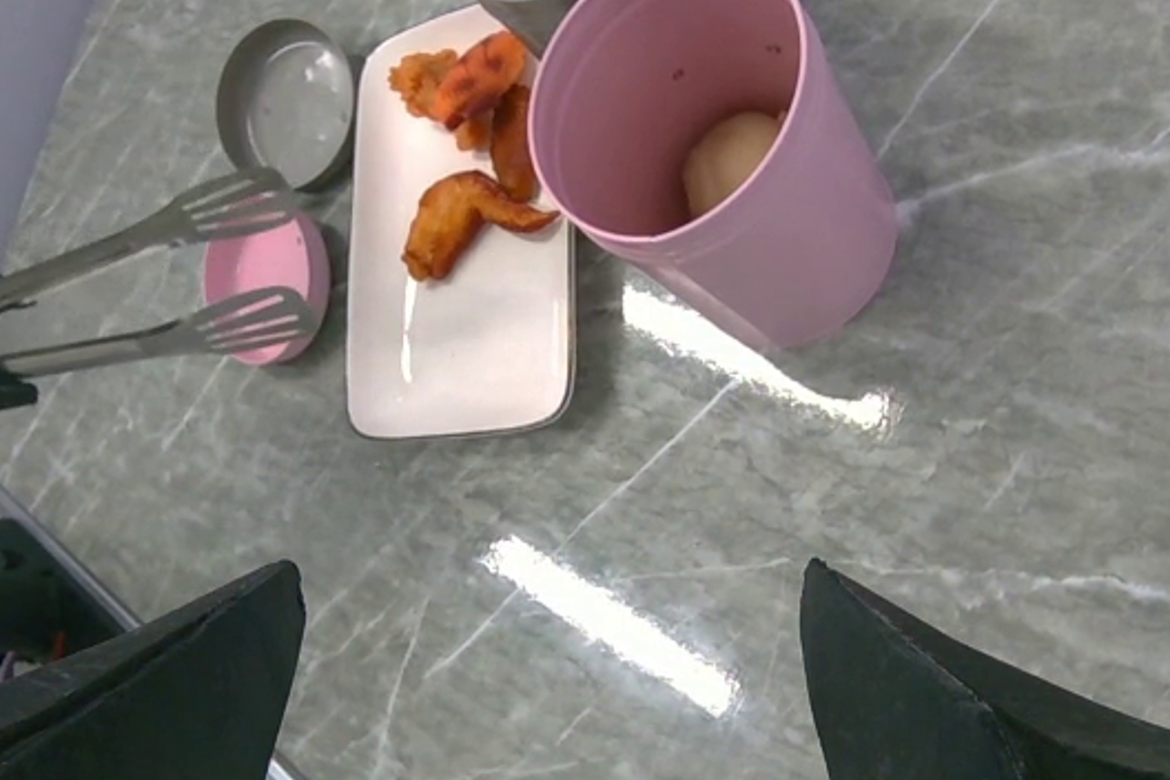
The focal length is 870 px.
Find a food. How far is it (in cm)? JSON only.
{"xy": [734, 147], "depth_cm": 40.1}
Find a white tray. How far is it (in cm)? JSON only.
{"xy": [468, 353], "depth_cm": 50.5}
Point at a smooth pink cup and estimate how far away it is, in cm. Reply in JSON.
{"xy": [685, 38], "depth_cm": 34.7}
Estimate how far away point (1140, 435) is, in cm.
34.9
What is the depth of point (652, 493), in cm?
45.1
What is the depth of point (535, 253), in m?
0.486
